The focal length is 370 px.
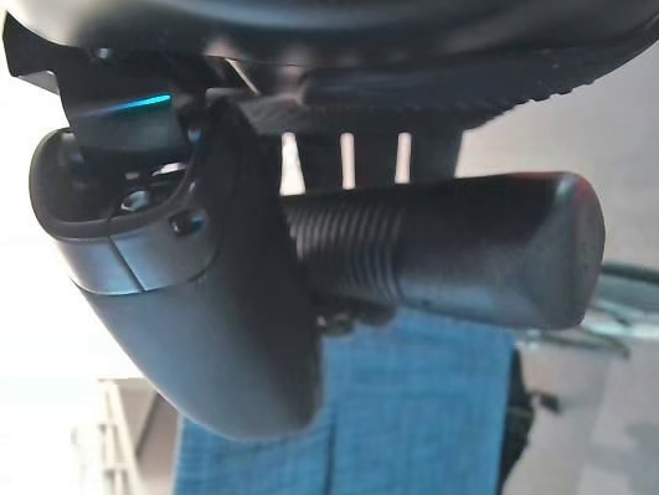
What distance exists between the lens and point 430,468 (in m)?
0.21

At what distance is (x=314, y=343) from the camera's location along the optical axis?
8.3 centimetres

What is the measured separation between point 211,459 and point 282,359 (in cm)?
10.2

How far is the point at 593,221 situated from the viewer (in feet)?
0.23

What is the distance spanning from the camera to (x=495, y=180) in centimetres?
7.3

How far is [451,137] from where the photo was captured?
9.8 cm

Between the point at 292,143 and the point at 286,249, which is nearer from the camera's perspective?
the point at 286,249

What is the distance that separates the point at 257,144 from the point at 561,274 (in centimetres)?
5.9

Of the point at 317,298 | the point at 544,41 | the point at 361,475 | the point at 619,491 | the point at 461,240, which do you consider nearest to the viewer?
the point at 544,41

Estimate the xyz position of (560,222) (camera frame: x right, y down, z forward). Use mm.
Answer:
(40, -4, 65)

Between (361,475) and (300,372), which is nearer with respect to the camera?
(300,372)

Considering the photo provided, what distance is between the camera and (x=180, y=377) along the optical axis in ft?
0.23

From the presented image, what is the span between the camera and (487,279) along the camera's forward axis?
0.07 metres

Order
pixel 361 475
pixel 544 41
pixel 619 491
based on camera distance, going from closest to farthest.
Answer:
pixel 544 41
pixel 361 475
pixel 619 491

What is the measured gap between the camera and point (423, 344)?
0.22 metres

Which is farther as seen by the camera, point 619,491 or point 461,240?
point 619,491

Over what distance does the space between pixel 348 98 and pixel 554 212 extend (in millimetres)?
40

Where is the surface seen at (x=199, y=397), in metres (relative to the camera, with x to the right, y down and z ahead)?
(-0.026, 0.030, 0.072)

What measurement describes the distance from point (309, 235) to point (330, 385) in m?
0.12

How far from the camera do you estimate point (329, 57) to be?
0.05 meters

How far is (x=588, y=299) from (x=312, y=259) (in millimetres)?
58

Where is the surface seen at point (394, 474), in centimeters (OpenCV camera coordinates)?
(3.4, 12.1, 19.6)

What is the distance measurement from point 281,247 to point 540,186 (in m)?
0.05
